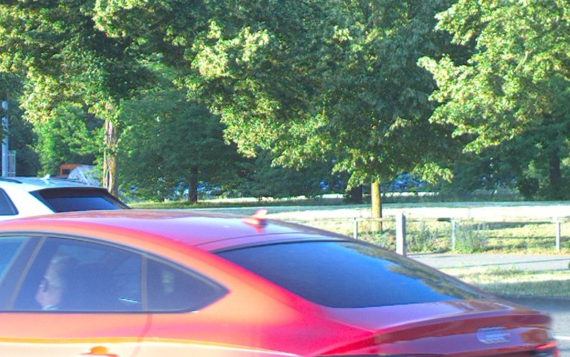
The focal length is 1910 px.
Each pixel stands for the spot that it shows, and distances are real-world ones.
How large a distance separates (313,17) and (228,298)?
25.9 m

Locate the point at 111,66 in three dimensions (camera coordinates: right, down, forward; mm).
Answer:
(-3028, -1932, 33420)

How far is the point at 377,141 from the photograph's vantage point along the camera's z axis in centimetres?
3869

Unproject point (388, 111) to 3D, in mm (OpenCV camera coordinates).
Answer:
(2110, -1358, 38970)

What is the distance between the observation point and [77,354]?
25.5 ft

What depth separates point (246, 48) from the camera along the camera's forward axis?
32.0 metres

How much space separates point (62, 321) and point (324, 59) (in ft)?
83.3

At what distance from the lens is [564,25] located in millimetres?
26855

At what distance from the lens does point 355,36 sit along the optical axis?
32862 millimetres

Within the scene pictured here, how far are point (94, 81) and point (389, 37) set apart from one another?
299 inches

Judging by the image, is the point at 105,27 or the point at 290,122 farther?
the point at 290,122

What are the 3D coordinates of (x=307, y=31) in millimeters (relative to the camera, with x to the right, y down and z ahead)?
(386, -2591, 33954)

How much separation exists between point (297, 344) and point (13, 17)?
26909 millimetres

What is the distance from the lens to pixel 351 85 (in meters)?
38.3

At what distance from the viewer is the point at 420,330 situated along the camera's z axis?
23.0 ft

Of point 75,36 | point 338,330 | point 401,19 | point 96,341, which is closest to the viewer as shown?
point 338,330

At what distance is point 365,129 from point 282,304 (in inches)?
1231

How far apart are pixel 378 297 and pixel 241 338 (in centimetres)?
56

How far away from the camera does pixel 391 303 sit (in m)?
7.16

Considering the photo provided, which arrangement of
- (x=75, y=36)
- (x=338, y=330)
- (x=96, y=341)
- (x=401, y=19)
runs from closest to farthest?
(x=338, y=330) → (x=96, y=341) → (x=75, y=36) → (x=401, y=19)

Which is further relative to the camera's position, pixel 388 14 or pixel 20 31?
pixel 388 14

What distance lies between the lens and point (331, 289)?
7.25 m

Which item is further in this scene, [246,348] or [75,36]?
[75,36]
